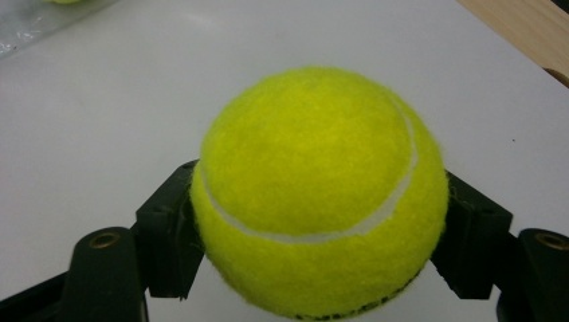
The distance between the lens and pixel (502, 175) is 20.0 cm.
Checking pixel (114, 204) against pixel (87, 24), the one with less depth is pixel (114, 204).
Seen from the camera, pixel (89, 140) lies at a depth of 20.8 cm.
Measured from the camera, pixel (423, 274) is 17.9 cm away.
The estimated distance from pixel (423, 274) to pixel (87, 24) is 31.4 cm.
The camera is separated from pixel (122, 78) by 22.4 cm.
